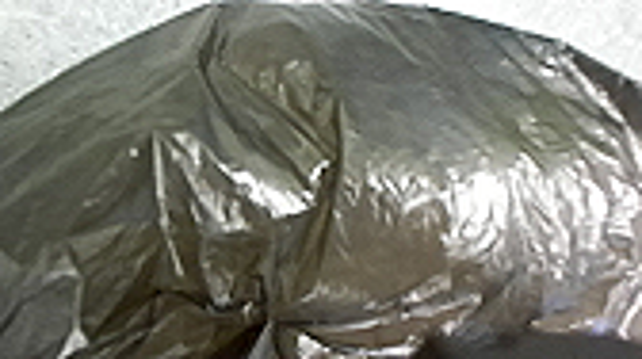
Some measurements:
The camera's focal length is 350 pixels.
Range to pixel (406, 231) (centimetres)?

I'd say 11.4 cm.

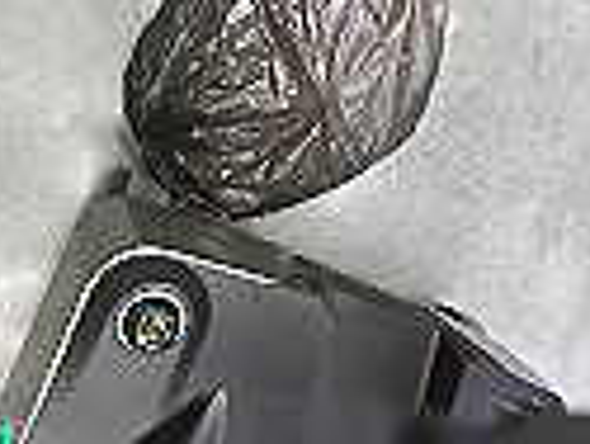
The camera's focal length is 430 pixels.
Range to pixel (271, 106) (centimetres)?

I'd say 42.5 cm.

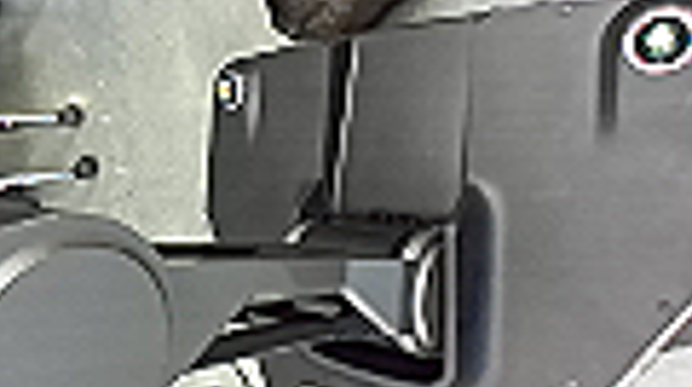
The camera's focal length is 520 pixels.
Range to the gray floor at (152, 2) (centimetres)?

I'd say 127.8 cm.

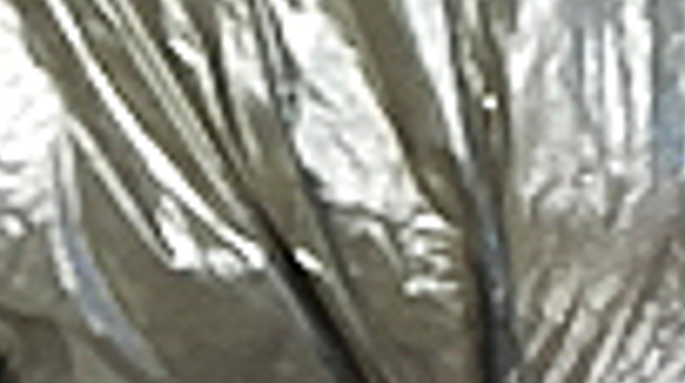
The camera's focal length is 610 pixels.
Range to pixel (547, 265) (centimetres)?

I'd say 13.0 cm.

